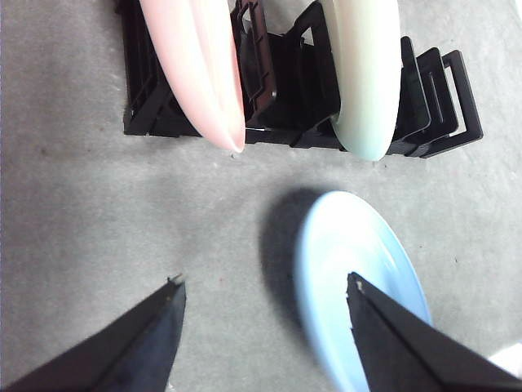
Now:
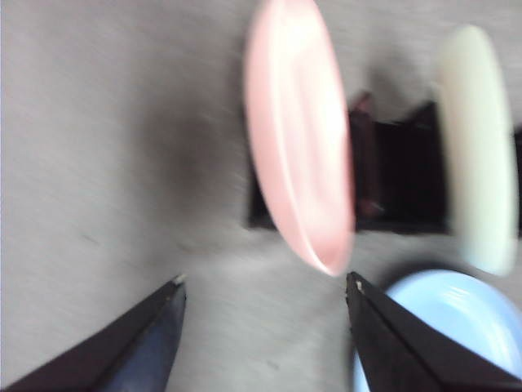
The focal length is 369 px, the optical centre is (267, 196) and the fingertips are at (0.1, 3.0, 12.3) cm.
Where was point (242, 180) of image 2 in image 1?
[117, 79]
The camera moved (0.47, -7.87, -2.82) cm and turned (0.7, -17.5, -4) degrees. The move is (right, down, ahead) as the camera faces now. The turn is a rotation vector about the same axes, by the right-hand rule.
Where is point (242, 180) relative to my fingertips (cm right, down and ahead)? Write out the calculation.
Same point in image 1: (117, 79)
Lens distortion: small
Corrected for the turn = (117, 79) rotated by (-0.7, 17.5, 4) degrees = (245, 86)
Shift in y = 86 - 180 = -94 px
Pixels from centre = 86 - 196 = -110 px
Depth = (focal length * move down - pixels from centre * move ahead) / shift = (369 * (-7.87) - (-110) * (-2.82)) / (-94) = (-2904.03 - 310.2) / (-94) = -3214.23 / (-94) = 34.2 cm
Right of the camera = (x - centre x) * depth / focal length = (242 - 267) * 34.2 / 369 = -2.3 cm
Down from the camera = (y - centre y) * depth / focal length = (180 - 196) * 34.2 / 369 = -1.5 cm
Offset = (right, down, depth) - fingertips = (-2.3, -1.5, 34.2) - (0.1, 3.0, 12.3) = (-2.4, -4.5, 21.9) cm
Between the fingers? no
